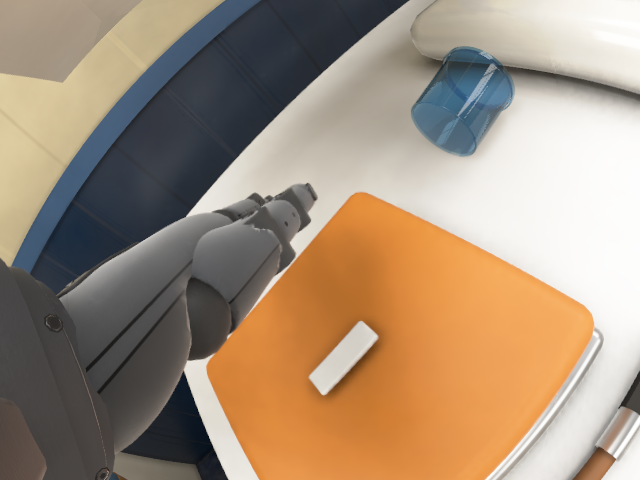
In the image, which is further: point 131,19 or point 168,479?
point 168,479

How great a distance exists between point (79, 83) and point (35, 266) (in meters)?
0.488

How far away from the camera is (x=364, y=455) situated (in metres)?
0.151

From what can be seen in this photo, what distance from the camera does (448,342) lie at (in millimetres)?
163

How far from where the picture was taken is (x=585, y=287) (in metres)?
0.191

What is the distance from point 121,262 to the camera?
72 millimetres

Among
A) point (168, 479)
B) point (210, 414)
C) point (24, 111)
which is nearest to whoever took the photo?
point (210, 414)

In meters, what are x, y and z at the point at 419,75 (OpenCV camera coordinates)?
(0.163, -0.270, 0.468)

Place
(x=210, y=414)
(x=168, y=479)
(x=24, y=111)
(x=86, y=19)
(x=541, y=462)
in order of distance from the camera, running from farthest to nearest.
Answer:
(x=168, y=479), (x=24, y=111), (x=210, y=414), (x=86, y=19), (x=541, y=462)

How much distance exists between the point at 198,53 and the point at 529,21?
2.330ft

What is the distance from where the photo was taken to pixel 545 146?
0.894 ft

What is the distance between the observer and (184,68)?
2.194ft

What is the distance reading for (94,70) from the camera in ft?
1.804

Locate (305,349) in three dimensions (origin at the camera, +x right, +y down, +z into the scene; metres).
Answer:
(-0.010, 0.075, 0.214)

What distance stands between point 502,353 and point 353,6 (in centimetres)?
102.7

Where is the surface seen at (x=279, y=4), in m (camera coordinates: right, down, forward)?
(-0.109, -0.635, 0.709)

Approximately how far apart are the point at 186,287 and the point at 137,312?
20mm

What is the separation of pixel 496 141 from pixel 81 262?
0.944 metres

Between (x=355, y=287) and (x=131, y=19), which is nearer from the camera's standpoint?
(x=355, y=287)

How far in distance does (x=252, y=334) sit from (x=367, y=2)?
1032 mm

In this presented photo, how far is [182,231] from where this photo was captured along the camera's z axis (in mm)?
97

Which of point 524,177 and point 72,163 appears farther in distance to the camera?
point 72,163

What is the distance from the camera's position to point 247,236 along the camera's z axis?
10.7 cm
